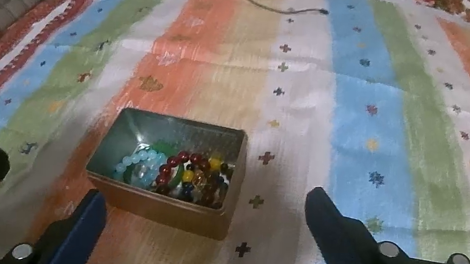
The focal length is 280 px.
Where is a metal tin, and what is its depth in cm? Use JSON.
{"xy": [133, 129], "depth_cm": 32.5}
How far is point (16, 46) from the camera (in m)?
0.563
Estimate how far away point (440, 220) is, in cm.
23.5
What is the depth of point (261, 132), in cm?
35.2
